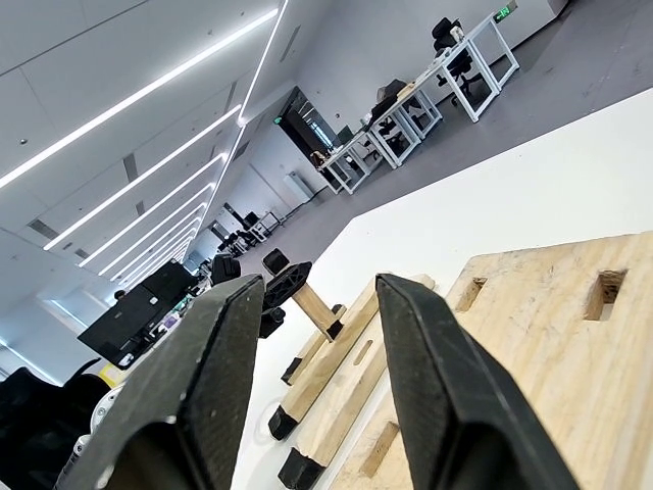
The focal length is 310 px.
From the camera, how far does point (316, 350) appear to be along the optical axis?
16.38 inches

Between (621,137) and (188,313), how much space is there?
417 mm

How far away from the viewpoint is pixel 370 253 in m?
0.563

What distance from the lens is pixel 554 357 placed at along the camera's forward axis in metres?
0.168

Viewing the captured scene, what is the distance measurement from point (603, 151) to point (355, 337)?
31.6cm

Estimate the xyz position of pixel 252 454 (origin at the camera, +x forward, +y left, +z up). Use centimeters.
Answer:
(36.6, 8.2, -22.3)

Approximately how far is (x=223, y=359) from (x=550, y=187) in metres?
0.382

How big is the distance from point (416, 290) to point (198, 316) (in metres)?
0.053

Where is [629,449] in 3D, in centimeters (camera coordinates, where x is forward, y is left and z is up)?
(11.9, -12.1, -7.2)

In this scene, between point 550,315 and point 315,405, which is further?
point 315,405

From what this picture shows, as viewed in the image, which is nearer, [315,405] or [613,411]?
[613,411]

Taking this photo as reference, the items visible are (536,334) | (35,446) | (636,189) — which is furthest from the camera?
(35,446)

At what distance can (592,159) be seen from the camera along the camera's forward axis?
1.013 feet

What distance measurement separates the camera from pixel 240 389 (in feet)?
0.252

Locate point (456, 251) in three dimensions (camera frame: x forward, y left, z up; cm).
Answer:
(36.4, -15.8, 1.6)

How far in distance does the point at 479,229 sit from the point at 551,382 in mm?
240

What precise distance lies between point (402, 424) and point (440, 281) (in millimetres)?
291

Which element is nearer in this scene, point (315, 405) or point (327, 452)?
point (327, 452)

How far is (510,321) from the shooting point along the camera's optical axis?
8.12 inches

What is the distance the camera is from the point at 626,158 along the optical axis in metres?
0.274

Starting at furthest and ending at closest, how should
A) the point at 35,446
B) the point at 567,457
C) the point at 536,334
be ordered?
the point at 35,446, the point at 536,334, the point at 567,457

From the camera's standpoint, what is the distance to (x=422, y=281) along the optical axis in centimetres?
33.2

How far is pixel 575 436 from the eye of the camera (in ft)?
0.443
